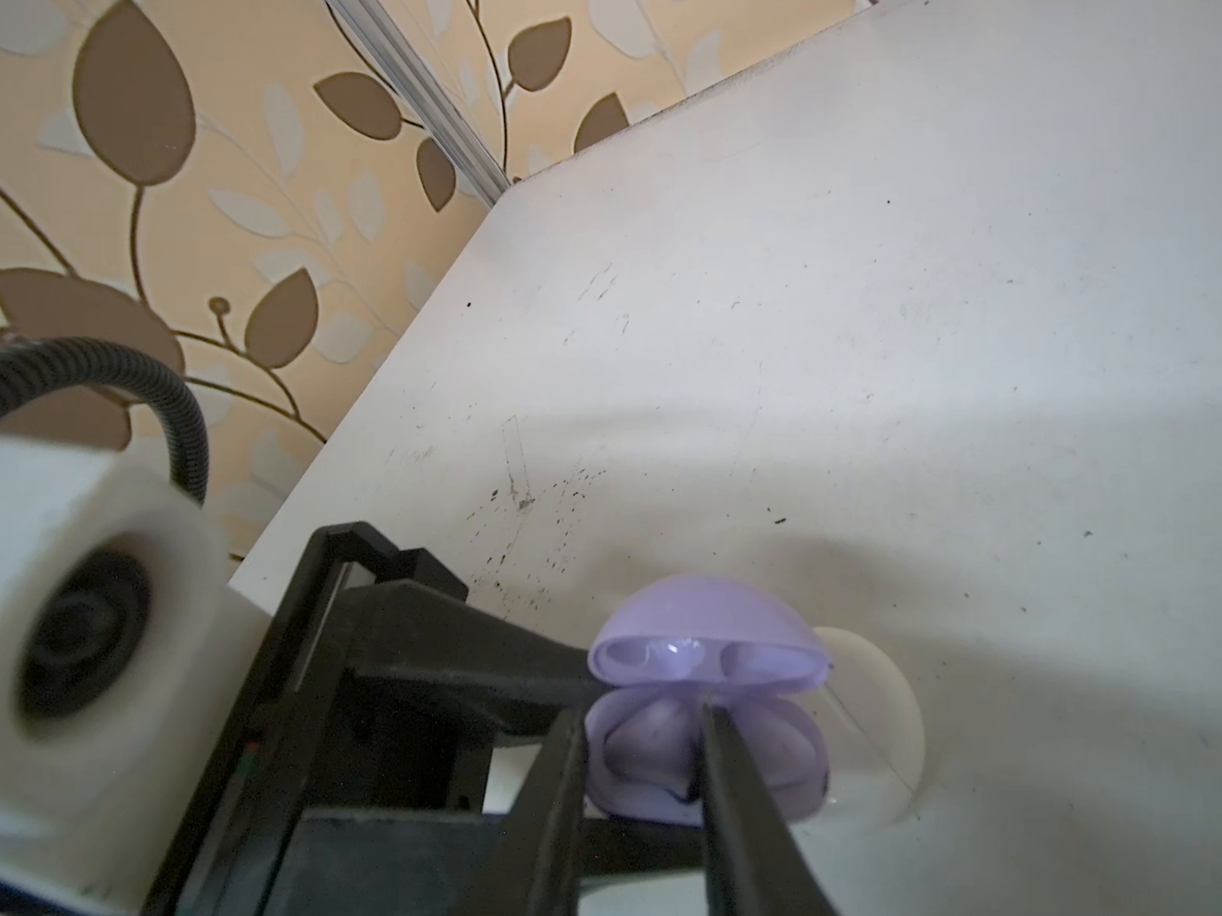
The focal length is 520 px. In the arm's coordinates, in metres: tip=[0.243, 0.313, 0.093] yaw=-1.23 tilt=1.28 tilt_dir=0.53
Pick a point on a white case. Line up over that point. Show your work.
White case: pixel (879, 718)
Going straight down, the gripper lands at: (669, 760)
Error right in the image ≈ 0.029 m
Error up in the image ≈ 0.024 m
Image right, in the arm's axes = (cos(yaw), sin(yaw)) = (cos(-1.23), sin(-1.23)) = (0.334, -0.942)
Image up, in the arm's axes = (-sin(yaw), cos(yaw)) = (0.942, 0.334)
Move = error right * image right + error up * image up = 0.029 * (0.334, -0.942) + 0.024 * (0.942, 0.334) = (0.032, -0.019) m
New position = tip + move = (0.243, 0.313) + (0.032, -0.019) = (0.275, 0.294) m
Distance to move = sqrt(0.032^2 + (-0.019)^2) = 0.037 m
Lined up before moving (within 0.02 m)? 0.037 >= 0.02, so no
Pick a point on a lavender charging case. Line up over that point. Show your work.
Lavender charging case: pixel (774, 757)
Going straight down, the gripper lands at: (669, 760)
Error right in the image ≈ 0.017 m
Error up in the image ≈ 0.001 m
Image right, in the arm's axes = (cos(yaw), sin(yaw)) = (cos(-1.23), sin(-1.23)) = (0.334, -0.942)
Image up, in the arm's axes = (-sin(yaw), cos(yaw)) = (0.942, 0.334)
Move = error right * image right + error up * image up = 0.017 * (0.334, -0.942) + 0.001 * (0.942, 0.334) = (0.007, -0.016) m
New position = tip + move = (0.243, 0.313) + (0.007, -0.016) = (0.250, 0.297) m
Distance to move = sqrt(0.007^2 + (-0.016)^2) = 0.017 m
Lined up before moving (within 0.02 m)? 0.017 < 0.02, so yes
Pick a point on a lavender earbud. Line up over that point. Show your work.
Lavender earbud: pixel (645, 737)
Going straight down, the gripper lands at: (669, 760)
Error right in the image ≈ -0.004 m
Error up in the image ≈ 0.004 m
Image right, in the arm's axes = (cos(yaw), sin(yaw)) = (cos(-1.23), sin(-1.23)) = (0.334, -0.942)
Image up, in the arm's axes = (-sin(yaw), cos(yaw)) = (0.942, 0.334)
Move = error right * image right + error up * image up = -0.004 * (0.334, -0.942) + 0.004 * (0.942, 0.334) = (0.002, 0.005) m
New position = tip + move = (0.243, 0.313) + (0.002, 0.005) = (0.245, 0.318) m
Distance to move = sqrt(0.002^2 + 0.005^2) = 0.005 m
Lined up before moving (within 0.02 m)? 0.005 < 0.02, so yes
